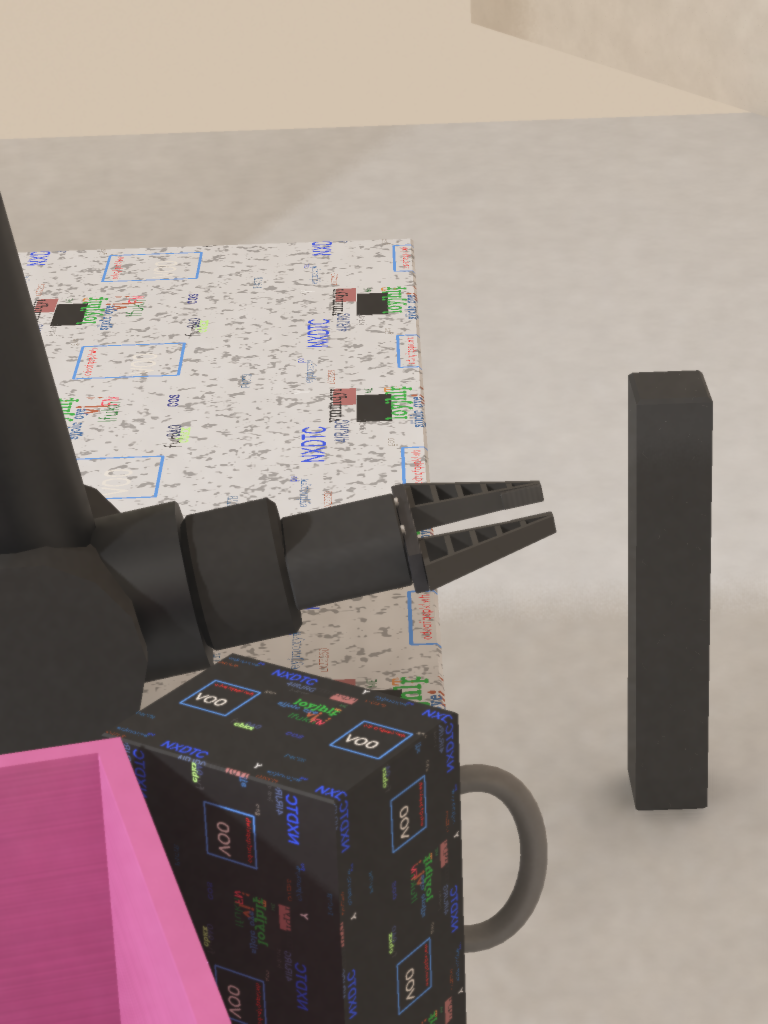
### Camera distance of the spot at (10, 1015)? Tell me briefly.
31.7 inches or so.

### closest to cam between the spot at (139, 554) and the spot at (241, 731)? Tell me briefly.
The spot at (241, 731), I think.

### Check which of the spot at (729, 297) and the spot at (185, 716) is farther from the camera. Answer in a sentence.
The spot at (729, 297) is the farther one.

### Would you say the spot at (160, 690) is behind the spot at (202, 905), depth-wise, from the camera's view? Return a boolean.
True

